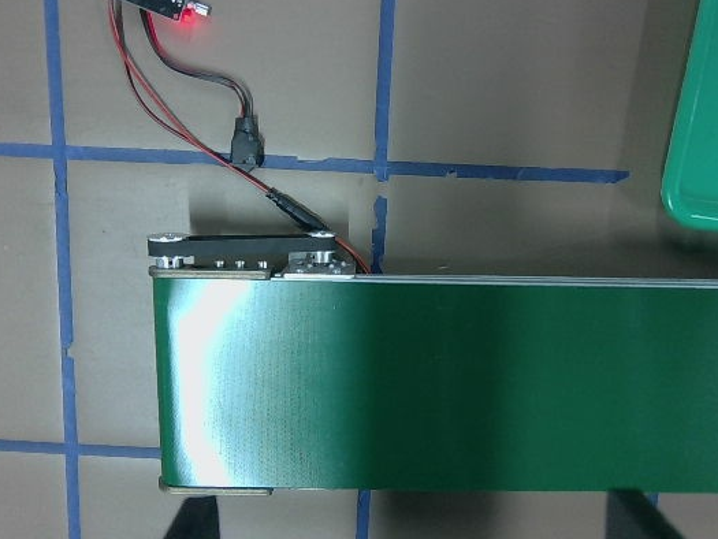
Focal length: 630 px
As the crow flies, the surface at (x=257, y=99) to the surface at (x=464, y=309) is 213 mm.
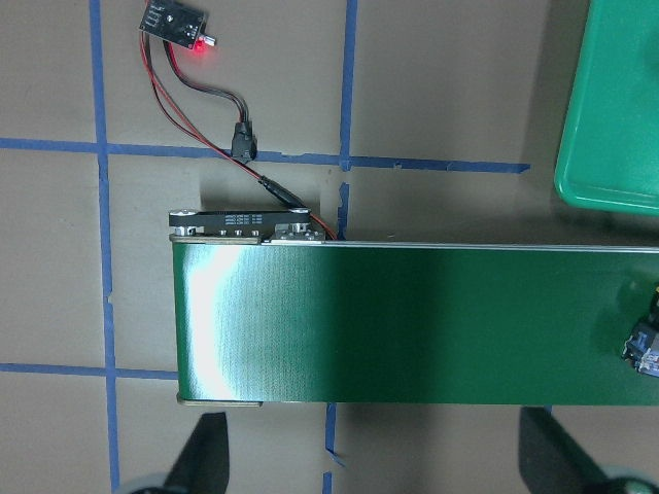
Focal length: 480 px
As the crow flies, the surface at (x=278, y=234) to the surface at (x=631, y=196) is 357 mm.
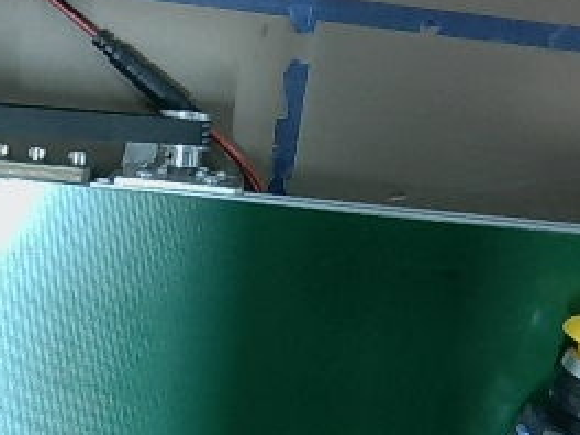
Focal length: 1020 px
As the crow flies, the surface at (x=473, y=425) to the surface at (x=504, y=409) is 13 mm.
